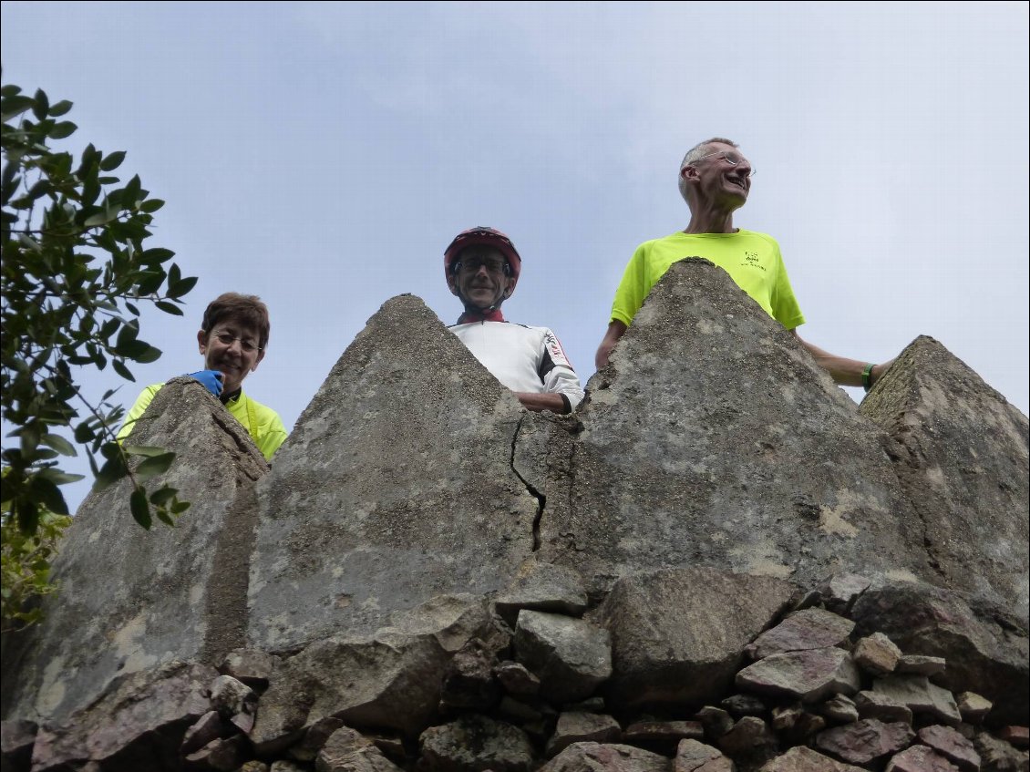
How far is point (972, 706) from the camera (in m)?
3.742
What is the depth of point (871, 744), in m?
3.545
